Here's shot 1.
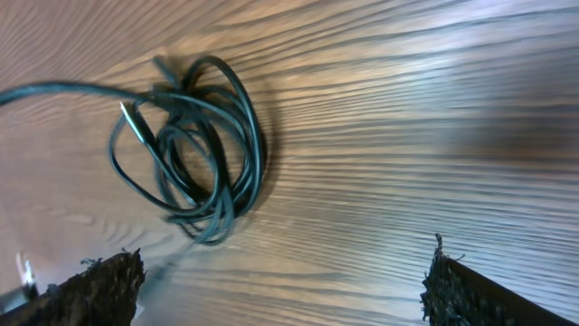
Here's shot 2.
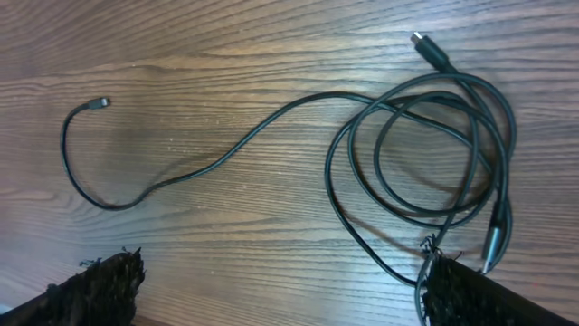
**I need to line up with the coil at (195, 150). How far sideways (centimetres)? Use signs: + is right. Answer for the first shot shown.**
-7

